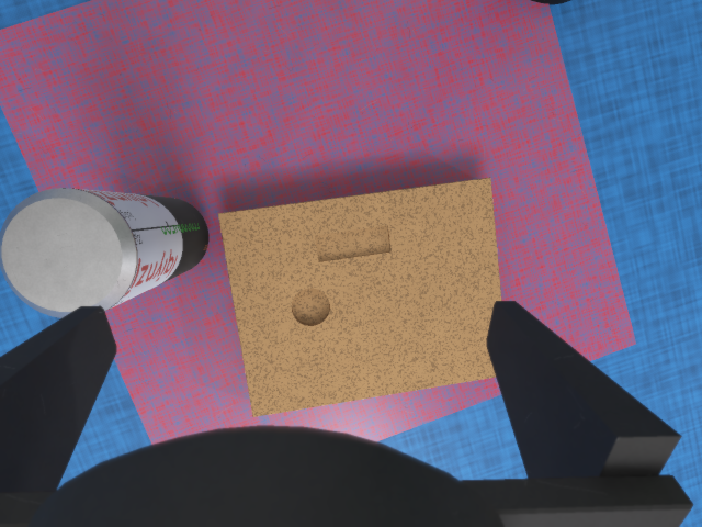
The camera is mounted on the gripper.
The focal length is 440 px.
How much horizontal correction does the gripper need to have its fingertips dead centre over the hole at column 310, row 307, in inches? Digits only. 1.3
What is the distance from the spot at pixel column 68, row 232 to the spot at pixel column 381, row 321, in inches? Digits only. 7.5
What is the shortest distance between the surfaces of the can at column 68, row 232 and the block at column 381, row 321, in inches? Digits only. 0.5
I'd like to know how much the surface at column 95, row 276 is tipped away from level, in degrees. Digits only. 0
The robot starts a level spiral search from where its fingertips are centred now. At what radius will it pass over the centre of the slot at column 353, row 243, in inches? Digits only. 1.3
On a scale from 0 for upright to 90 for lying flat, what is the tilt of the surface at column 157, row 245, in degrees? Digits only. 0
